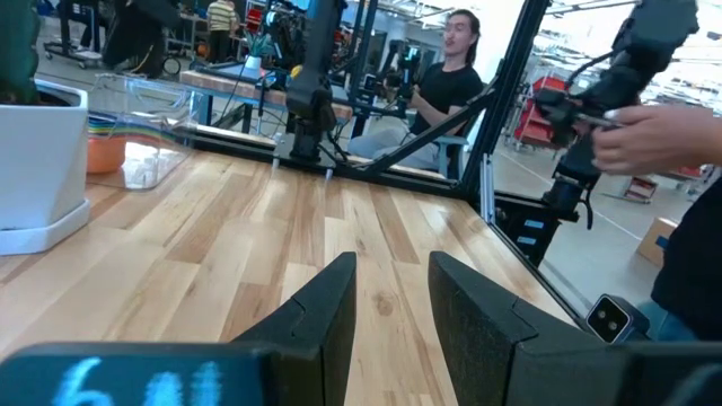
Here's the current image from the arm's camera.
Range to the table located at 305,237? 49.3 centimeters
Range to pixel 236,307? 33.9 centimeters
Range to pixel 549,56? 414.0 centimeters
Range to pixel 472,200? 80.4 centimeters
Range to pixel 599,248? 329.8 centimeters
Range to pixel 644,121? 42.9 centimeters
